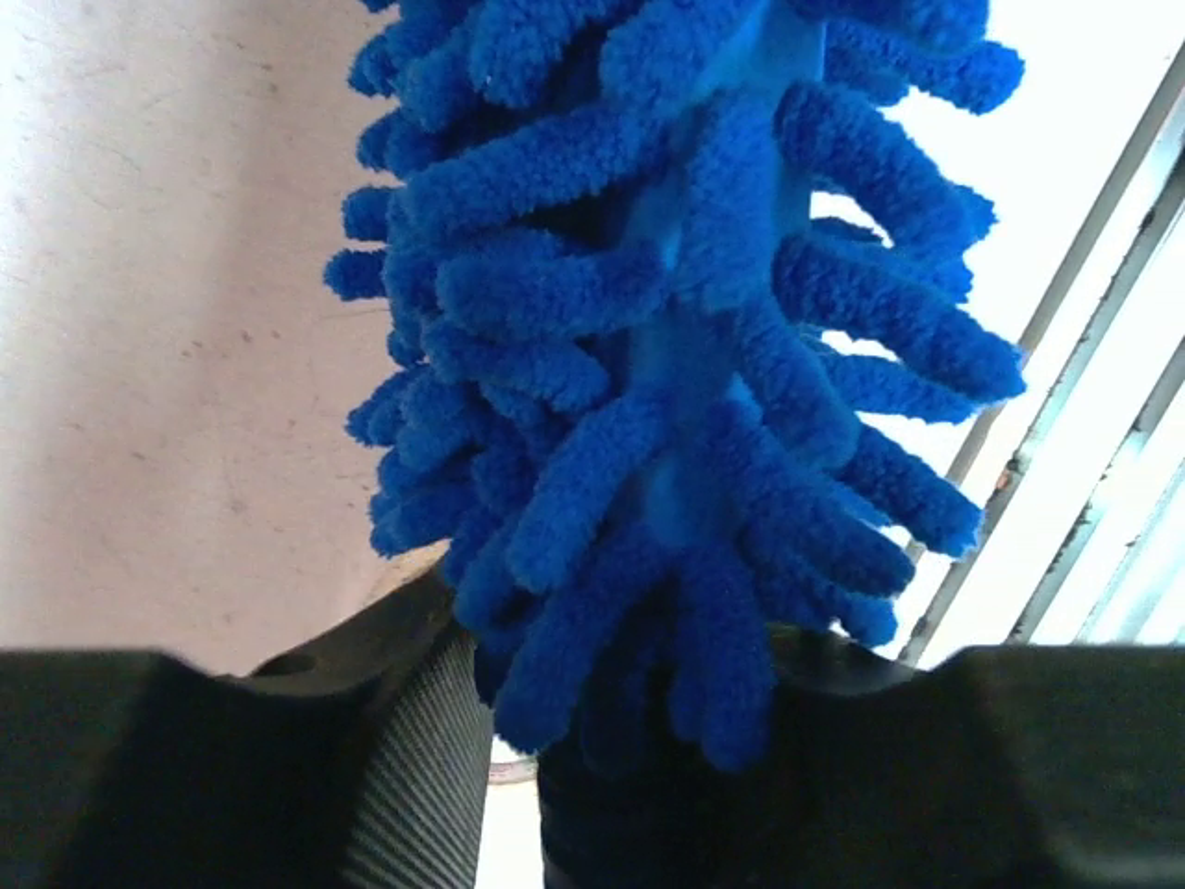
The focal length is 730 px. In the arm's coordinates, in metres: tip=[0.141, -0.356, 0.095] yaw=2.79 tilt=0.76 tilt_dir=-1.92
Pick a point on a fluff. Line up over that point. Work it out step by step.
Fluff: at (619, 412)
Spot straight below the gripper: (584, 531)
Error right in the picture ≈ 0.005 m
Error up in the picture ≈ 0.028 m
Picture right, in the arm's axes = (cos(yaw), sin(yaw)) = (cos(2.79), sin(2.79)) = (-0.939, 0.344)
Picture up, in the arm's axes = (-sin(yaw), cos(yaw)) = (-0.344, -0.939)
Move = error right × picture right + error up × picture up = 0.005 × (-0.939, 0.344) + 0.028 × (-0.344, -0.939) = (-0.014, -0.025) m
Target = tip + move = (0.141, -0.356) + (-0.014, -0.025) = (0.127, -0.381) m
Distance to move = √((-0.014)² + (-0.025)²) = 0.029 m
Lined up before the move (within 0.02 m)? 0.029 ≥ 0.02, so no
